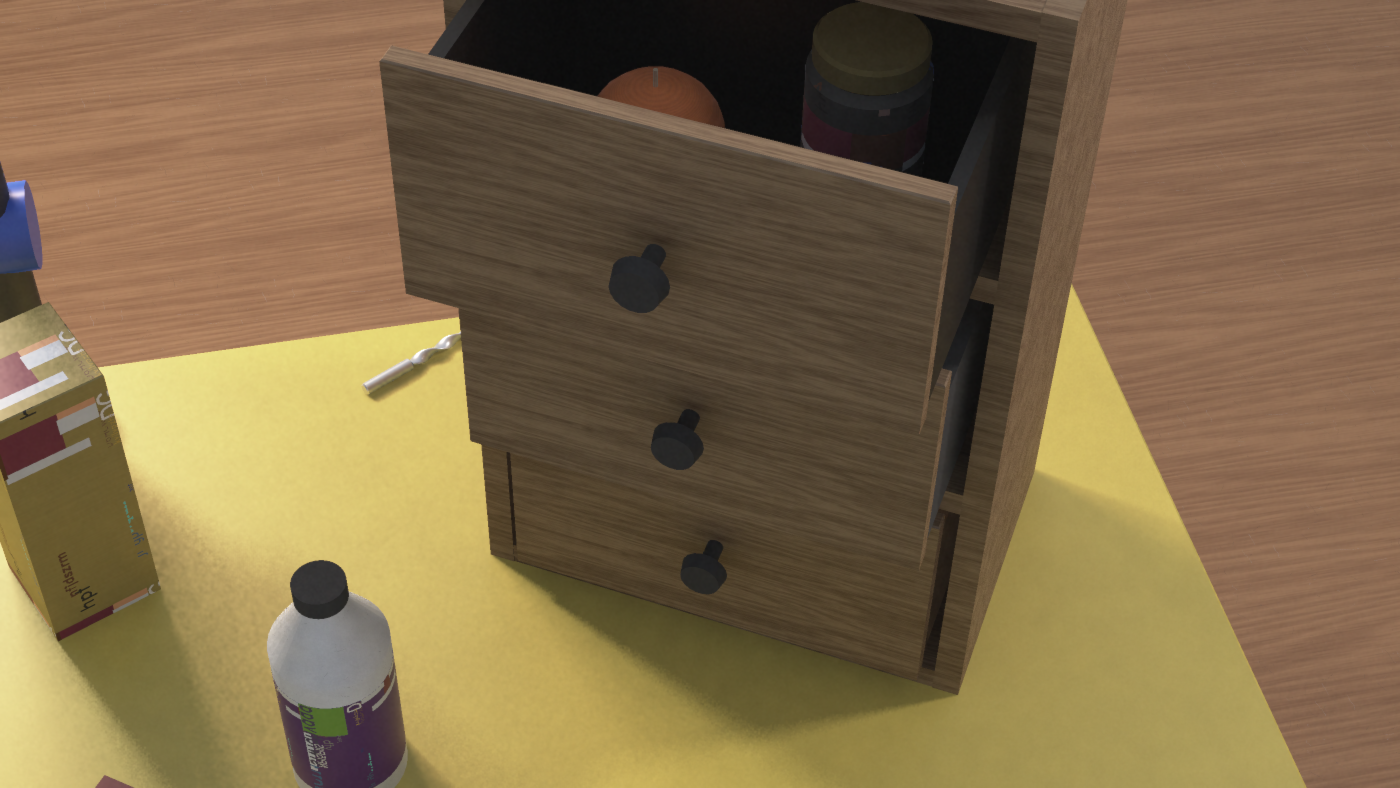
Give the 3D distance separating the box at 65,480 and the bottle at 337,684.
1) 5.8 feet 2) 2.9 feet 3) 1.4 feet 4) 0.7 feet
4) 0.7 feet
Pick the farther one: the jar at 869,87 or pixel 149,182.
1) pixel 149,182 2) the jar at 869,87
1) pixel 149,182
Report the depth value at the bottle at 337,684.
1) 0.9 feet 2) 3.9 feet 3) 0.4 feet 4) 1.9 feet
2) 3.9 feet
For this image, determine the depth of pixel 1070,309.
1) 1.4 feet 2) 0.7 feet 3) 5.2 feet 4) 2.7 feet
3) 5.2 feet
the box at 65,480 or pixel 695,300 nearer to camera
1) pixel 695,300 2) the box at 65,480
1) pixel 695,300
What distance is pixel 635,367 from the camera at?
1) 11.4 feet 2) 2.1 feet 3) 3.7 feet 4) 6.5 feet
3) 3.7 feet
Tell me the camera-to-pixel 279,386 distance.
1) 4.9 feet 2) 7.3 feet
1) 4.9 feet
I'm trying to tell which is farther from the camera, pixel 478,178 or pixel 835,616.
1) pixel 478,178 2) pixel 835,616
2) pixel 835,616
